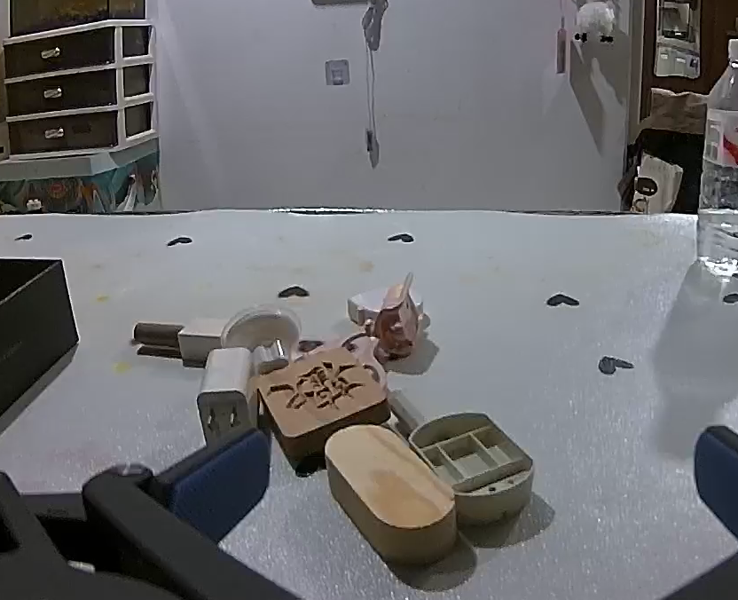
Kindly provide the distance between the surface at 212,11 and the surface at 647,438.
Roughly 57.0 inches in a straight line.
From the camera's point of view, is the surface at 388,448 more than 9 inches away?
Yes.
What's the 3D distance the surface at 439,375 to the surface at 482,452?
About 4.5 inches apart.
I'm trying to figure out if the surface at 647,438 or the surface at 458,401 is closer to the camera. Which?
The surface at 647,438 sits closer.
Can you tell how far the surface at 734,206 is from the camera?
It's 21.7 inches away.
